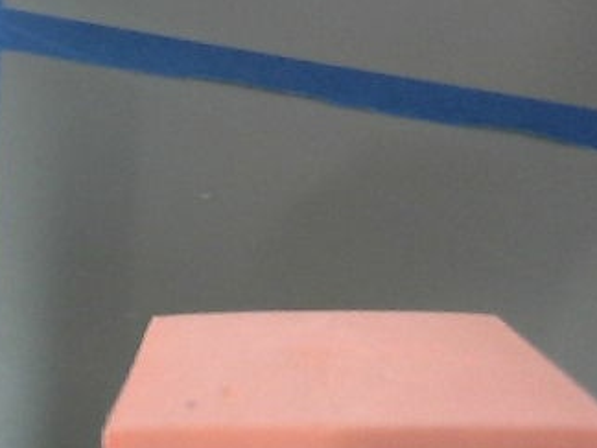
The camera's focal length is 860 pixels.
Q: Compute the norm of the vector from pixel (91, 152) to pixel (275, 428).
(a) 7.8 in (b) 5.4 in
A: (b) 5.4 in
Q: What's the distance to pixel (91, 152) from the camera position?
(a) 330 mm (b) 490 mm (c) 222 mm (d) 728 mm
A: (c) 222 mm
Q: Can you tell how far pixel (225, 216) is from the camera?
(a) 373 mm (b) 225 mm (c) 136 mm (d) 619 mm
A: (b) 225 mm
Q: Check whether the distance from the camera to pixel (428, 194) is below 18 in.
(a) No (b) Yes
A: (b) Yes
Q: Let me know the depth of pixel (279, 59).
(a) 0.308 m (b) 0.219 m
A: (b) 0.219 m
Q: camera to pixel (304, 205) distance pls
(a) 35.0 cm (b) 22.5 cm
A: (b) 22.5 cm
